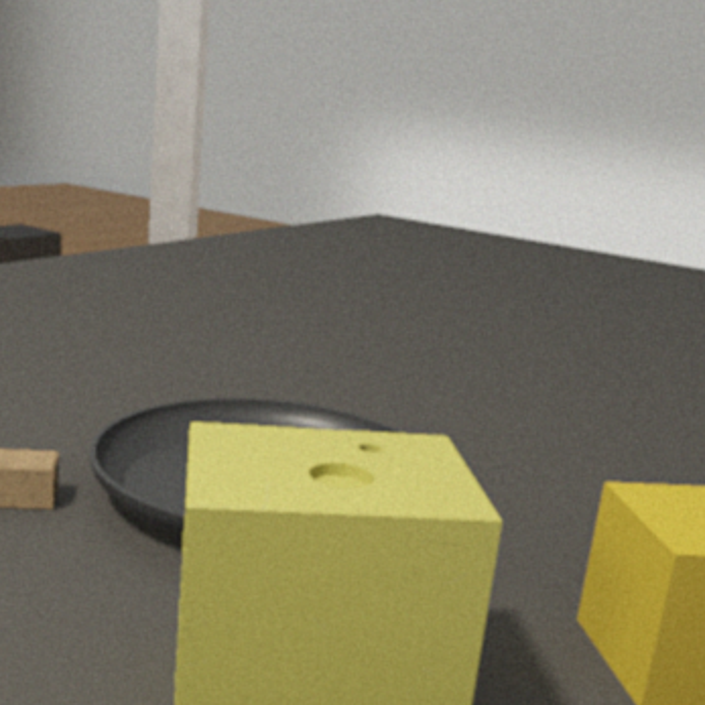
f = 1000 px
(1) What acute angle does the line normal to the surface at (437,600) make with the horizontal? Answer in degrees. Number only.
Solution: 0
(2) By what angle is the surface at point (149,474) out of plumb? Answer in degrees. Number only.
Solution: 90
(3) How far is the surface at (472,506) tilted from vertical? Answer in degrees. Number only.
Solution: 89
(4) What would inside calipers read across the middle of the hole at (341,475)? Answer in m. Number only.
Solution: 0.016
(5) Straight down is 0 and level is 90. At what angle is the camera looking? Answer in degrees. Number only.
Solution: 75
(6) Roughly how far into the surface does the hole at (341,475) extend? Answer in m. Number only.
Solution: 0.003
